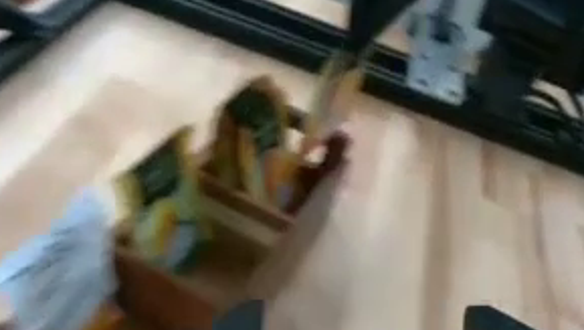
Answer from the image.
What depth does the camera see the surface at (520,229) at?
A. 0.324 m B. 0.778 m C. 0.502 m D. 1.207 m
C
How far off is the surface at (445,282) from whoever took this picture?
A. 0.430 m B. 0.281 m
A
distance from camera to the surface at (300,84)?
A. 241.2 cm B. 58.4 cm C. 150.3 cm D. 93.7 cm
B
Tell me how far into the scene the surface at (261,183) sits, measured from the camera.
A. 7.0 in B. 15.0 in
B
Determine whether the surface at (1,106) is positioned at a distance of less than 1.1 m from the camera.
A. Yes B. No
A
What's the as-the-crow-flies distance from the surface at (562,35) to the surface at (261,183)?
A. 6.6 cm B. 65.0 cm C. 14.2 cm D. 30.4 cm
D
